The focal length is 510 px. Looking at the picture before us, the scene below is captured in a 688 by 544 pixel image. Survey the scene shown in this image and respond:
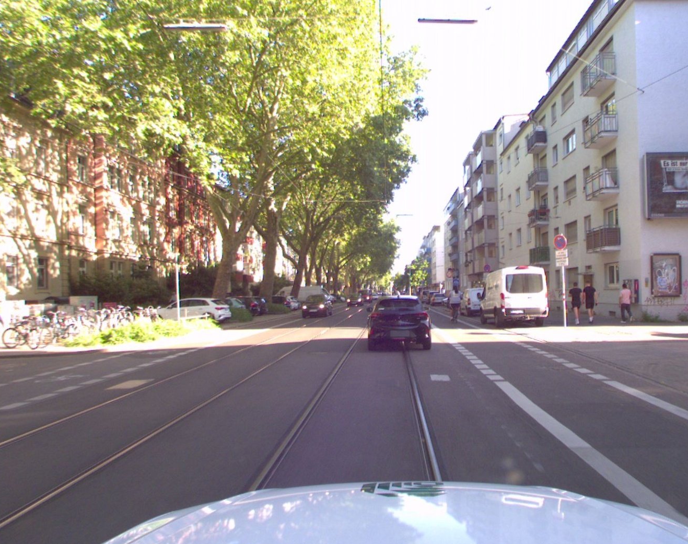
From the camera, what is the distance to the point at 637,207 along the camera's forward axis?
69.8 feet

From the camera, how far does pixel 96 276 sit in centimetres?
3471

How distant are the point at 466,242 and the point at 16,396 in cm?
5773

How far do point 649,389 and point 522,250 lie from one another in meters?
34.2

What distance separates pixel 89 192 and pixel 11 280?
31.8 ft

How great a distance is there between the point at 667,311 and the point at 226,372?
1943 cm

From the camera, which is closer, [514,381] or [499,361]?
[514,381]

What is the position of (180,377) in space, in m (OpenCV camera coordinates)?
(-3.01, 1.98, 9.90)

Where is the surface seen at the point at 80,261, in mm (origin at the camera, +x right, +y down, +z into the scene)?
(-17851, -664, 37192)

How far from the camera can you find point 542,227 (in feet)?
116

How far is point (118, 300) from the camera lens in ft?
114

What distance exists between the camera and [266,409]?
678 centimetres

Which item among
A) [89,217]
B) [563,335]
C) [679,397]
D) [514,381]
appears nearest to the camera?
[679,397]

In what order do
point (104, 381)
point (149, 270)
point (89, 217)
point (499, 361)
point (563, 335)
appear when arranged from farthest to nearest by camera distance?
point (149, 270)
point (89, 217)
point (563, 335)
point (499, 361)
point (104, 381)

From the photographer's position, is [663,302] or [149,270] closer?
[663,302]

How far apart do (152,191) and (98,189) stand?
8006 mm

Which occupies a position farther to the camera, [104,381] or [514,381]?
[104,381]

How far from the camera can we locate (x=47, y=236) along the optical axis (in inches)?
1316

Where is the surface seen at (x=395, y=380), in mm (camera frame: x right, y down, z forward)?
(939, 1842, 8593)

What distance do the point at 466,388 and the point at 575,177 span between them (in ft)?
84.0

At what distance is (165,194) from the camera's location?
1982 inches

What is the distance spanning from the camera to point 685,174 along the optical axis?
20.5 m

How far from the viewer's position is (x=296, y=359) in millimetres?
11981
